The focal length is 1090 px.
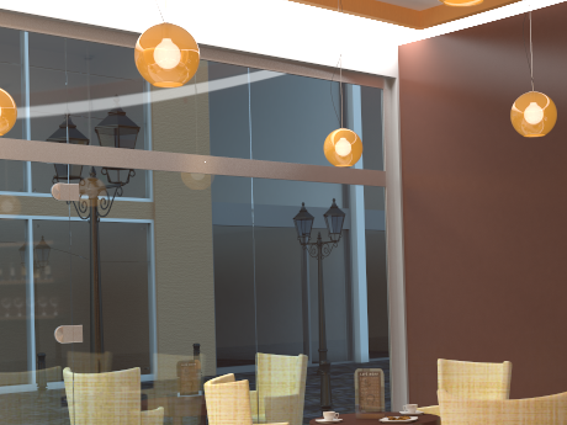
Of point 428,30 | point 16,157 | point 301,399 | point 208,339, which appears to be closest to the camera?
point 16,157

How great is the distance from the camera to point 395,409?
980 cm

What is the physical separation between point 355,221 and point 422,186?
69 cm

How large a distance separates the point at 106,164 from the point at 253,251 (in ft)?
4.83

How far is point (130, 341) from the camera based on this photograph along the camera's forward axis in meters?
8.10

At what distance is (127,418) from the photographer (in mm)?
8033

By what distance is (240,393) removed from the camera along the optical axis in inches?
258

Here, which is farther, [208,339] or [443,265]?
[443,265]

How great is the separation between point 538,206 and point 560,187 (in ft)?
0.87

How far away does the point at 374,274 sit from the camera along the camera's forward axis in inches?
385

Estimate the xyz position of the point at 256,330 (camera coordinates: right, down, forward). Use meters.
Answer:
(-0.21, 0.96, 8.87)

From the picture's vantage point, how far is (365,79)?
9884 millimetres

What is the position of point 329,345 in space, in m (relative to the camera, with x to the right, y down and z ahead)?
(0.40, 1.14, 9.36)

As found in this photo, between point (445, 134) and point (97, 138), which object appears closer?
point (97, 138)

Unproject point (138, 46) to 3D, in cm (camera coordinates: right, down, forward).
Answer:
(-65, -75, 510)

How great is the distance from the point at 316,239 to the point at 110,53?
237cm

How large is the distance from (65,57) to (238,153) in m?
1.61

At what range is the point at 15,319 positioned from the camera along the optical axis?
24.8 ft

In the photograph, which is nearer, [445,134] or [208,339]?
[208,339]

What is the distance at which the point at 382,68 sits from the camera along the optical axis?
32.6 ft

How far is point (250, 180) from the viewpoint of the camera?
8954mm

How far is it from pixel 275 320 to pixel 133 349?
4.46 feet

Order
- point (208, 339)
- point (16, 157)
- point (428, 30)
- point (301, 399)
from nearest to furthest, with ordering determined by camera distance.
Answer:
point (16, 157)
point (208, 339)
point (301, 399)
point (428, 30)
